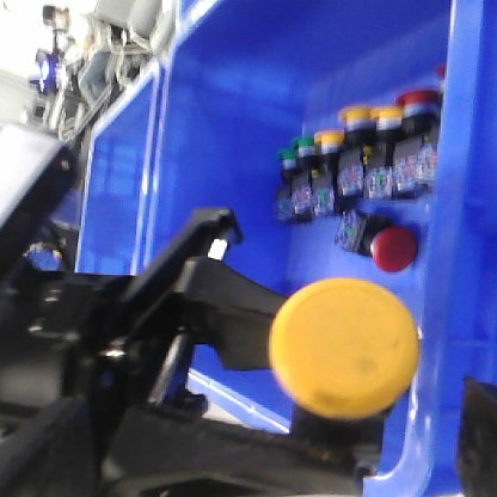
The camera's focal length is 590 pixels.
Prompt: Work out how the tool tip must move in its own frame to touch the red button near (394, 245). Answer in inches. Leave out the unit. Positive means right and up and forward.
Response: [3.9, -2.8, 13.6]

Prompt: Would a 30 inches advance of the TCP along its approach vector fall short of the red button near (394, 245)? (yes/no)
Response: No

